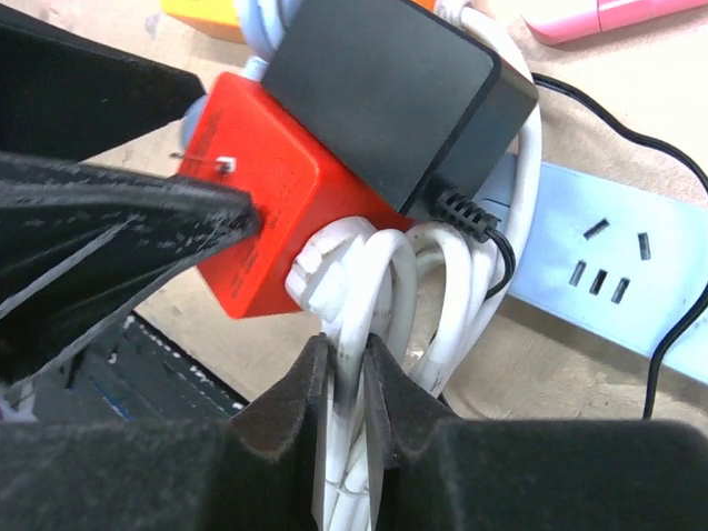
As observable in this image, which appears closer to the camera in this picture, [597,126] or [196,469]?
[196,469]

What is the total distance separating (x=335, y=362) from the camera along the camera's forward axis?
13.1 cm

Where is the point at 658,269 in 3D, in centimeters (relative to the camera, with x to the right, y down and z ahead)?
(8.9, 0.1, 14.0)

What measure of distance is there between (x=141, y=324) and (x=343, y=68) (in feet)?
0.79

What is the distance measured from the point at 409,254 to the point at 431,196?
0.059 ft

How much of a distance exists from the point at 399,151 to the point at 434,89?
0.66 inches

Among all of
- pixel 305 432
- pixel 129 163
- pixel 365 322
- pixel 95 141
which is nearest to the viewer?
pixel 305 432

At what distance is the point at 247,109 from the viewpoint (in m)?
0.15

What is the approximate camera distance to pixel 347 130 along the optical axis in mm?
132

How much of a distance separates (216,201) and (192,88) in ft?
0.28

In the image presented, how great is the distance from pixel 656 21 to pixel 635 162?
1.85 inches

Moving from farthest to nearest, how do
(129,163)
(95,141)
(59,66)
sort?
1. (129,163)
2. (95,141)
3. (59,66)

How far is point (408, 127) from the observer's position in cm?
12.1

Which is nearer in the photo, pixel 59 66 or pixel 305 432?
pixel 305 432

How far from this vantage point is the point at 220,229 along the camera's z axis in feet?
0.40

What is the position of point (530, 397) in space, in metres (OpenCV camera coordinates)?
(0.066, 0.049, 0.180)

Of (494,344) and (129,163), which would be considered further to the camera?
(129,163)

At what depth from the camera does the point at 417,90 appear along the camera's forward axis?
0.12 m

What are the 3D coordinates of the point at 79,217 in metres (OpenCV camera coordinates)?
(-0.057, -0.010, 0.099)

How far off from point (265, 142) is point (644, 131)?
0.12 meters

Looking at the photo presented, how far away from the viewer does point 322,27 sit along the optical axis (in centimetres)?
13.7

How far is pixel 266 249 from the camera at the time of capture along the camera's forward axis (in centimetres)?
13.7

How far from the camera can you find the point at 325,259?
0.14 m
